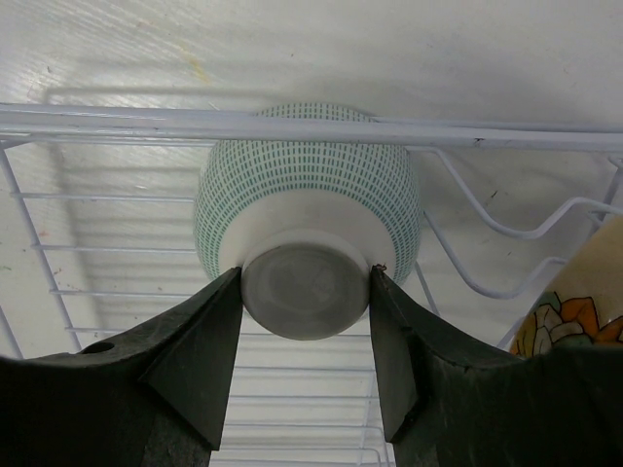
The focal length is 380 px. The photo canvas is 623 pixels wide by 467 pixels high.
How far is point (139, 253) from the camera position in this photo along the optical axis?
231 millimetres

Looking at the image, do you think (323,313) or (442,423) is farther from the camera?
(323,313)

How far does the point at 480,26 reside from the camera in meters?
0.177

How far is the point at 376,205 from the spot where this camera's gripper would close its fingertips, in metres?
0.040

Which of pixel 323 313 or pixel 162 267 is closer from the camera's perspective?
pixel 323 313

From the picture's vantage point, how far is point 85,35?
174mm

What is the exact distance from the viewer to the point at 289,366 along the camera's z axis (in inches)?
11.03

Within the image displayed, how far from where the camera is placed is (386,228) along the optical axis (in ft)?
0.501

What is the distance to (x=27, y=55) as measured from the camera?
0.177 metres

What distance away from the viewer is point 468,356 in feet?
0.229

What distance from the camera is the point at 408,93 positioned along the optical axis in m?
0.191

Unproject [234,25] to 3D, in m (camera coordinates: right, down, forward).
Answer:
(-0.039, -0.094, 0.174)

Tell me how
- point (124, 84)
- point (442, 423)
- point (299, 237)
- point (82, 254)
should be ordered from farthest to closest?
point (82, 254) > point (124, 84) > point (299, 237) > point (442, 423)

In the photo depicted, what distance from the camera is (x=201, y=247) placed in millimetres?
167

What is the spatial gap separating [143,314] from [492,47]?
256 millimetres

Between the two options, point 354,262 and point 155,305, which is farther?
point 155,305

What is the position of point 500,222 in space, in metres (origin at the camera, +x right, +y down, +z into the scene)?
(0.109, -0.005, 0.228)

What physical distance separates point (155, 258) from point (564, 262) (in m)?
0.253

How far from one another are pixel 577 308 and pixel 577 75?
120mm

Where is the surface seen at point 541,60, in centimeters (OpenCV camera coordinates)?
(10.9, -8.4, 18.5)

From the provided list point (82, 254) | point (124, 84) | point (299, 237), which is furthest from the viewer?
point (82, 254)

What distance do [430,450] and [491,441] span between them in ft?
0.083

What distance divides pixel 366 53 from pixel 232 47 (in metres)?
0.063

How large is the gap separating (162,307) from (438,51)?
0.222 m

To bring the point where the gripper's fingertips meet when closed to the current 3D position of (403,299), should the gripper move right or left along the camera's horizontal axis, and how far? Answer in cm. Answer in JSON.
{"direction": "right", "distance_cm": 3.0}

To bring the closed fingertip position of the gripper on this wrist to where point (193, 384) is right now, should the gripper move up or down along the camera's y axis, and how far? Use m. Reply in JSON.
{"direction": "down", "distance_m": 0.018}

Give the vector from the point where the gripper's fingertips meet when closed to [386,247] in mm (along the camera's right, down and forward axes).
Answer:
(32, -12, 4)
